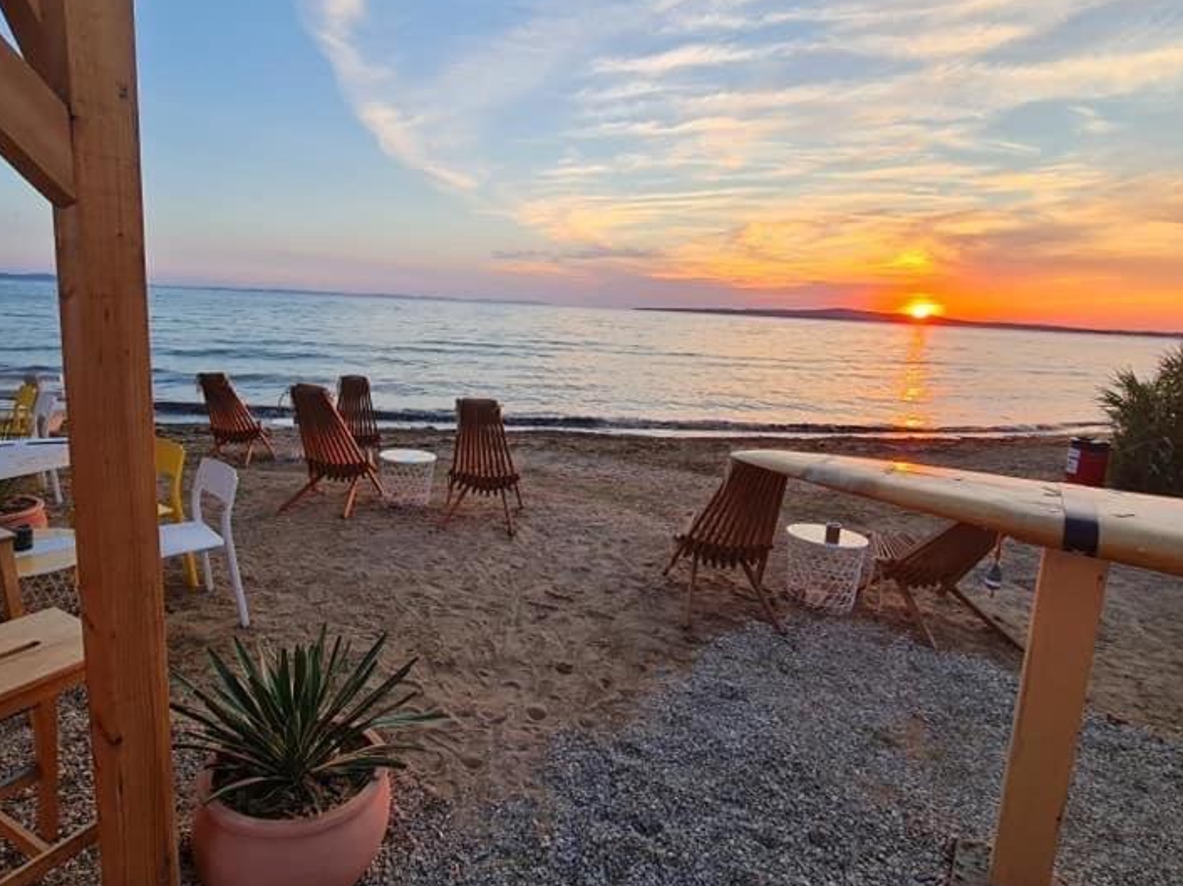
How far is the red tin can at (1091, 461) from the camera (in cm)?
218.8
